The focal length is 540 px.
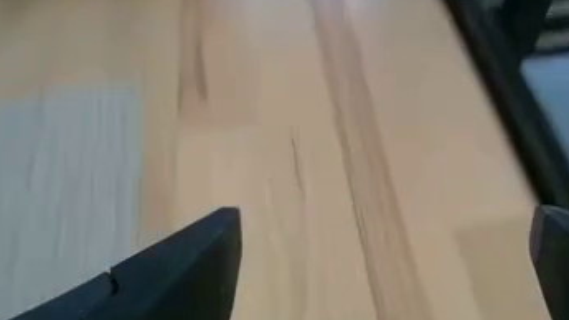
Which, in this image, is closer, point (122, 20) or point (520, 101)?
point (520, 101)

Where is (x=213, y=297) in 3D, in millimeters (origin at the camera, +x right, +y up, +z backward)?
(-12, -23, -92)

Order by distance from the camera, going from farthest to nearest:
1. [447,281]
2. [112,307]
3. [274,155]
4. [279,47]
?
[279,47]
[274,155]
[447,281]
[112,307]

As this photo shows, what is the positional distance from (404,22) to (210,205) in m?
0.195

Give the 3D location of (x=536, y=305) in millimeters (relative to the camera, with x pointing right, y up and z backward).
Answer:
(118, -68, -244)

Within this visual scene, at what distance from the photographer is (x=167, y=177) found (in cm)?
30.7

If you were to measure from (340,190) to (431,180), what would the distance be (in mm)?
51

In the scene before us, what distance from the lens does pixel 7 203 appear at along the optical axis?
1.000ft

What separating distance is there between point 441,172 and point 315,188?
71mm

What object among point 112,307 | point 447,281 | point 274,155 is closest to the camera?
point 112,307

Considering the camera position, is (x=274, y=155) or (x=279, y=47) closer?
(x=274, y=155)

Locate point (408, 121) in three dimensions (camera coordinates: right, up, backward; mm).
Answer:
(75, 24, -320)

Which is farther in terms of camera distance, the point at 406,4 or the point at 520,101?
the point at 406,4

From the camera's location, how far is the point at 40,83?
36.5cm

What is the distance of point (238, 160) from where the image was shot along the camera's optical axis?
31.0cm

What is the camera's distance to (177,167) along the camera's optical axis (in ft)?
1.022

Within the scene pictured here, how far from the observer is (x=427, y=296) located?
0.826 ft

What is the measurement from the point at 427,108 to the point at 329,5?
121 mm

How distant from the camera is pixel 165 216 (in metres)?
0.291

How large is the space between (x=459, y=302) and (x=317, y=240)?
7.5 cm

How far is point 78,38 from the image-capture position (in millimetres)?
390

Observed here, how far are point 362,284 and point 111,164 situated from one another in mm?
160

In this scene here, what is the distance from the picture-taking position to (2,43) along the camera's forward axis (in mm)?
393
